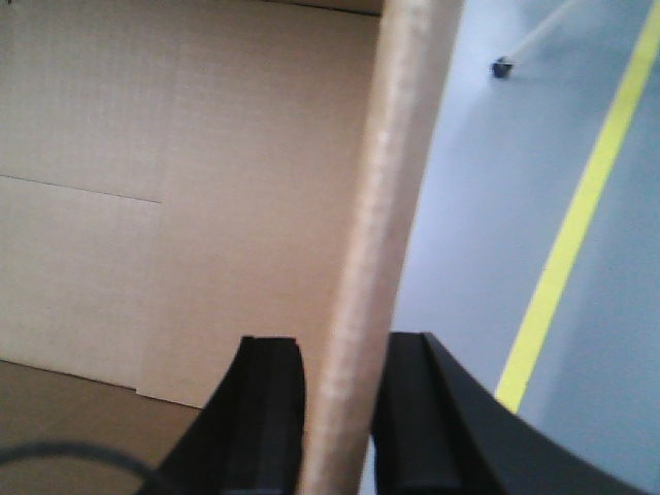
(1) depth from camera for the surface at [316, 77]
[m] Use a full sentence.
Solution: The surface at [316, 77] has a depth from the camera of 0.297m.
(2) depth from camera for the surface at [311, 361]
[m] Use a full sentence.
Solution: The surface at [311, 361] has a depth from the camera of 0.301m.
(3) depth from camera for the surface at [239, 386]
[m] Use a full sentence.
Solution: The surface at [239, 386] has a depth from the camera of 0.096m.
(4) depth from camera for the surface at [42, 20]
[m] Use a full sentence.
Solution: The surface at [42, 20] has a depth from the camera of 0.317m.
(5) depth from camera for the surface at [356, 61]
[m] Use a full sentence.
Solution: The surface at [356, 61] has a depth from the camera of 0.293m.
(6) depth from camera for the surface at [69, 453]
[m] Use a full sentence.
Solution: The surface at [69, 453] has a depth from the camera of 0.271m.
